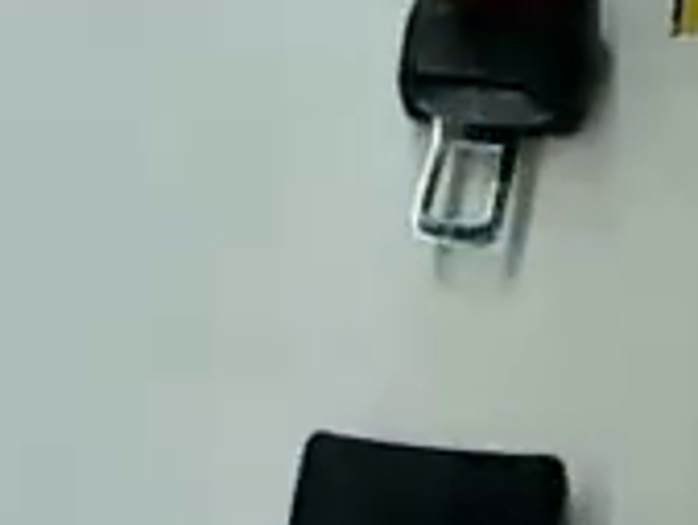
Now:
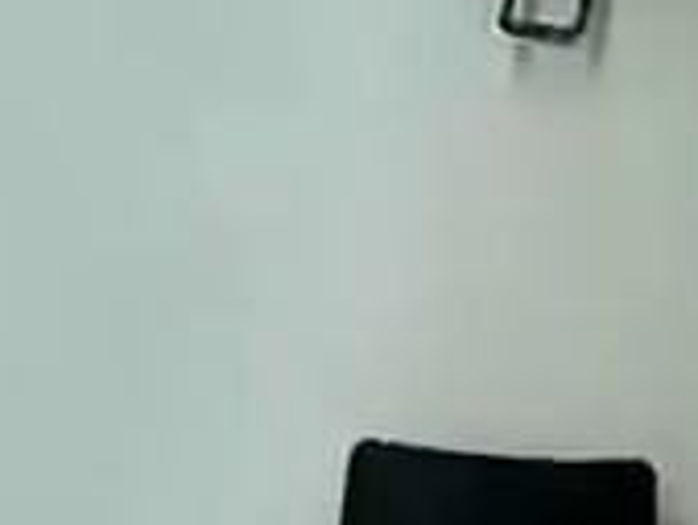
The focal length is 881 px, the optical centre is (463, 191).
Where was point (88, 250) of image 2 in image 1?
[93, 280]
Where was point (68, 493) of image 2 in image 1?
[61, 491]
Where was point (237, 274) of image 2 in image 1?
[224, 307]
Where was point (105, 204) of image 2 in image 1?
[110, 241]
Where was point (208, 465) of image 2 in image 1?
[188, 470]
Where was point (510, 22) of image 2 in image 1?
moved
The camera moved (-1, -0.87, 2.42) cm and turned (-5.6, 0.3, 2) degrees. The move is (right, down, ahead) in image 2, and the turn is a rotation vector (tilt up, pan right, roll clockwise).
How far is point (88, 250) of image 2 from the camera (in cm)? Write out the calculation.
In image 1: (93, 280)
Lens distortion: too large to triangulate
Depth by eye ≈ 19.7 cm
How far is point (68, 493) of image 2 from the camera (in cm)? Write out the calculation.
In image 1: (61, 491)
Lens distortion: too large to triangulate
Depth by eye ≈ 16.8 cm
